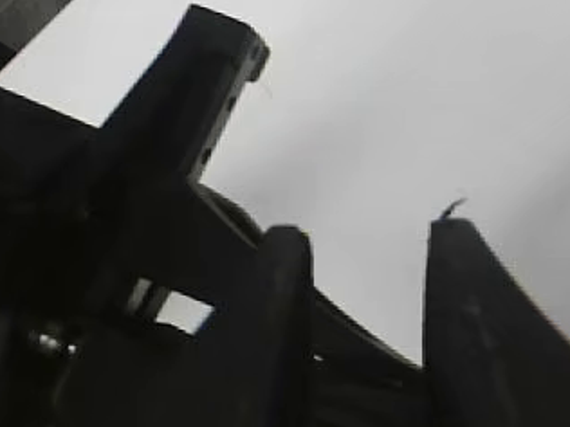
Say the depth of the spot at pixel (376, 17). Roughly is fine.
Answer:
Roughly 498 mm
Say the depth of the spot at pixel (44, 209). Roughly is fine.
Answer:
Roughly 227 mm
Say the depth of the spot at pixel (293, 316). Roughly is fine.
Answer:
Roughly 98 mm
Say the depth of the spot at pixel (403, 379). Roughly is fine.
Answer:
Roughly 210 mm
Say the depth of the spot at pixel (543, 123). Roughly is fine.
Answer:
Roughly 402 mm
Say the depth of the spot at pixel (469, 359). Roughly is fine.
Answer:
Roughly 89 mm
please estimate depth for the spot at pixel (432, 163)
Roughly is fine.
Answer:
Roughly 438 mm
